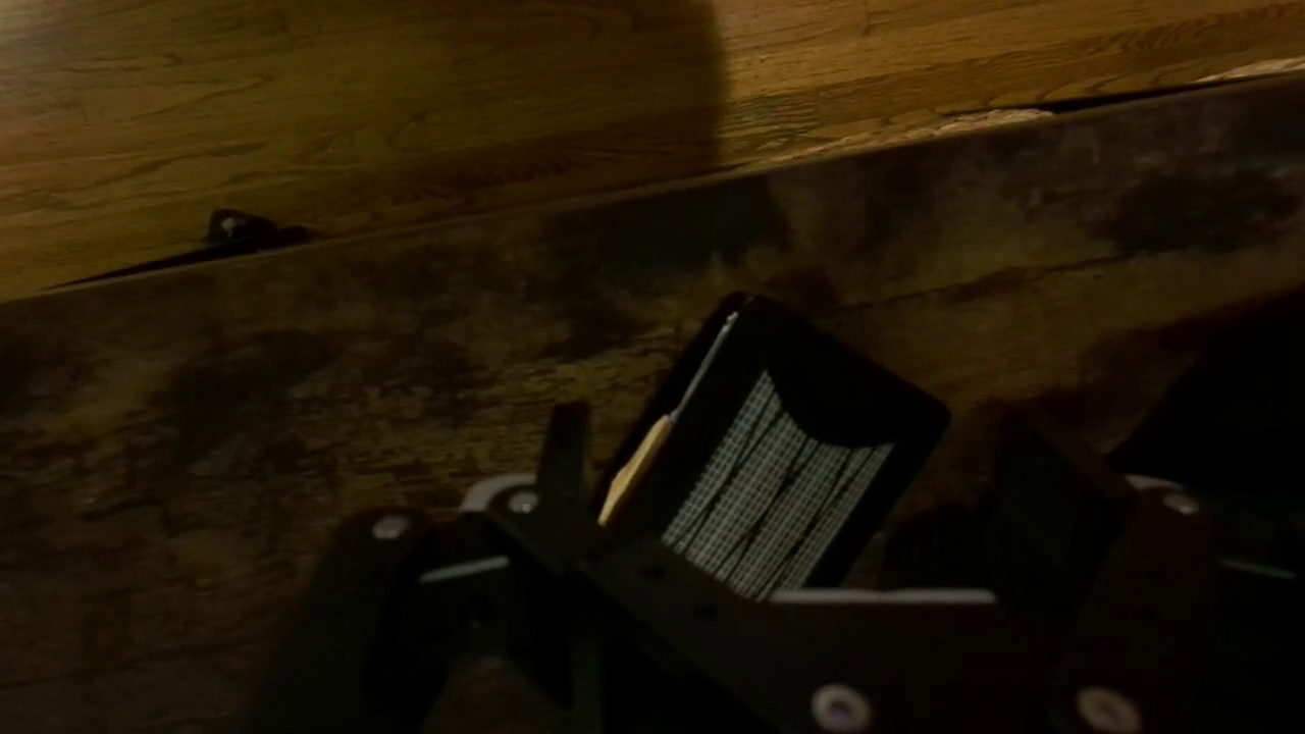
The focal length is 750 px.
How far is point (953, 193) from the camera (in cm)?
25.1
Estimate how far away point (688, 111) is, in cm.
96.9
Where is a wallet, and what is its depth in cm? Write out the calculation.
Location: (785, 479)
Edge pixels: (655, 393), (877, 525)
Span in pixels = sqrt((877 - 655)^2 + (525 - 393)^2) = 258 px
True span ≈ 8.9 cm
Distance from the camera = focal length * true span / span in pixels = 750 * 8.9 / 258 = 25.9 cm
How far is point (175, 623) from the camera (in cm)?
26.3
